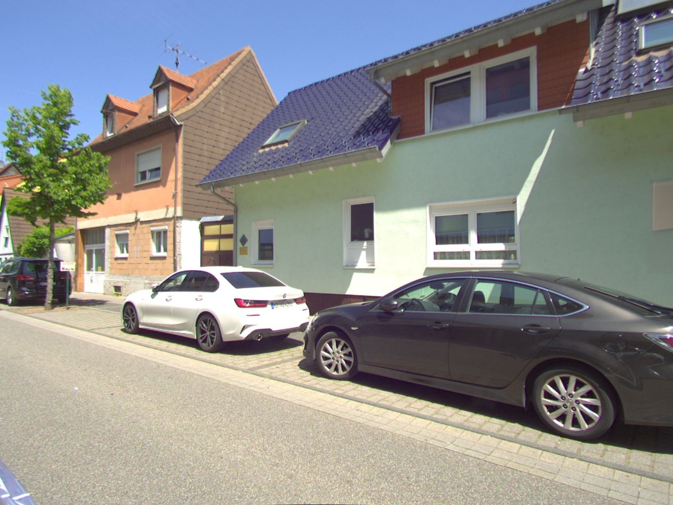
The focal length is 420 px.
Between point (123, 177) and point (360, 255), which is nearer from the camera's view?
point (360, 255)

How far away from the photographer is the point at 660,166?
7320mm

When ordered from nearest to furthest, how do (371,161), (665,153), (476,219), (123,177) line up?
1. (665,153)
2. (476,219)
3. (371,161)
4. (123,177)

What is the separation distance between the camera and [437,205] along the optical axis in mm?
9700

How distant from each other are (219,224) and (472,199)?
32.8 feet

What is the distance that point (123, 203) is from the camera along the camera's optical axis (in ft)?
61.4

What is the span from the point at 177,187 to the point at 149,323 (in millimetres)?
9043

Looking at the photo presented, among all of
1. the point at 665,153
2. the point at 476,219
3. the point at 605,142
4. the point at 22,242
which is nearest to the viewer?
the point at 665,153

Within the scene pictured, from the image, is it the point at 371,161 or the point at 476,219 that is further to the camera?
the point at 371,161

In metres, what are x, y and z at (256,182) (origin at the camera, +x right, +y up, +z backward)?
(-2.36, 2.02, -12.35)

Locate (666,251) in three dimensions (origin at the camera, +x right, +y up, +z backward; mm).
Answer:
(5619, 27, -7391)

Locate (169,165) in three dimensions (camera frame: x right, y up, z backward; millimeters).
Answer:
(-6655, 3372, -16464)

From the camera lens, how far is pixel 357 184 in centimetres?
1102

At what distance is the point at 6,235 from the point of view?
30203 mm

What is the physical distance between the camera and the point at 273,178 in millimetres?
11856

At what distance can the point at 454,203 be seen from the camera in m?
9.47

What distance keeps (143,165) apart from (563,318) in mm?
17946

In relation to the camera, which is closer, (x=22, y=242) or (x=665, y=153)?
(x=665, y=153)

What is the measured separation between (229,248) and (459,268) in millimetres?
9310

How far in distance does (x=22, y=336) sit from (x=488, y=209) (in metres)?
10.4

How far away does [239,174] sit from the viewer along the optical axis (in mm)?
12782

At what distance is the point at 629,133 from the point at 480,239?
3.24 meters

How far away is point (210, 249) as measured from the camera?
16389mm
